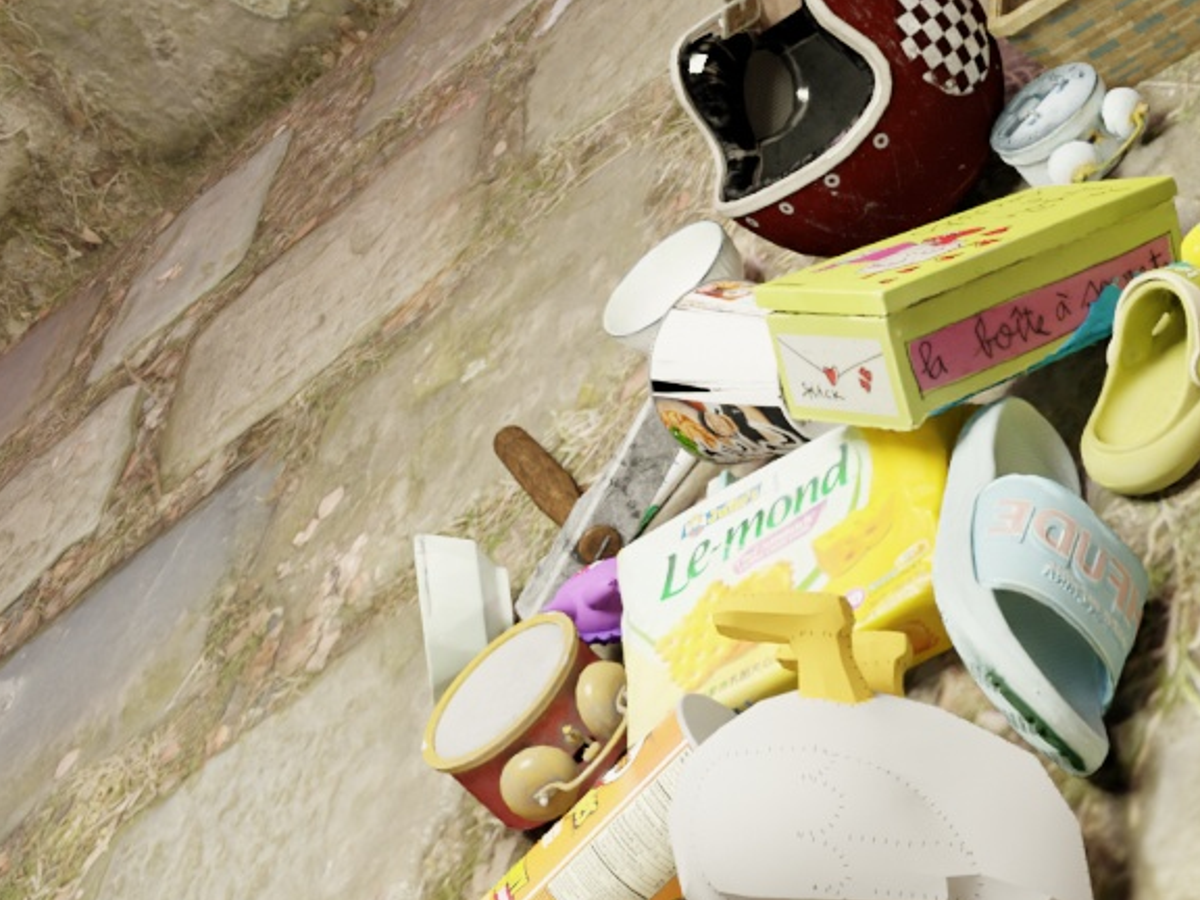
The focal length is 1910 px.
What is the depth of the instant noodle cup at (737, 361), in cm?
120.6
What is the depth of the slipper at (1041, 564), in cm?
93.3
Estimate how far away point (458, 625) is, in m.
1.276
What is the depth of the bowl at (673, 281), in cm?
145.0
